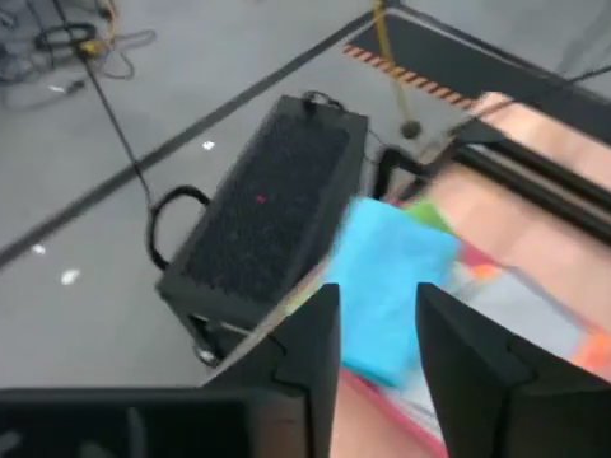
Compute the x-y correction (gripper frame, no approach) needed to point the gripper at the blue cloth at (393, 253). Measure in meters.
Move 0.037 m right and 0.095 m down.
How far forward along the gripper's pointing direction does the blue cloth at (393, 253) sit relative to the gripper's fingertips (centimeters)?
About 26.0 cm along the axis.
